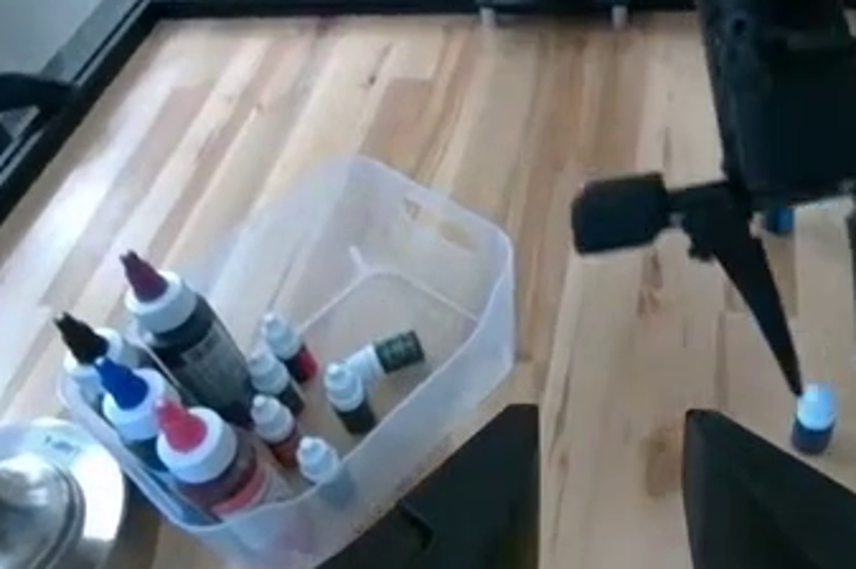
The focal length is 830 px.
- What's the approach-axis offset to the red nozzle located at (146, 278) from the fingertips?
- 25.8 centimeters.
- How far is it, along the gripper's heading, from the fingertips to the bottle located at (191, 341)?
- 26.2 centimeters.
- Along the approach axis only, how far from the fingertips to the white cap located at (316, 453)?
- 24.2 centimeters.
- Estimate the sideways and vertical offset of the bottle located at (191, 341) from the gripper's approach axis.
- Left 18.1 centimeters, down 9.2 centimeters.
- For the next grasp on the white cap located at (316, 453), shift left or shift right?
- Left.
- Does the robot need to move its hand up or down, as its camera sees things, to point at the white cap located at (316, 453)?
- Down.
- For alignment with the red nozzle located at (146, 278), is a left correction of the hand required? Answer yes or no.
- Yes.
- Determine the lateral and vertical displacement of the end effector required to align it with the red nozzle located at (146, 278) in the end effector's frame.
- Left 19.5 centimeters, down 5.9 centimeters.
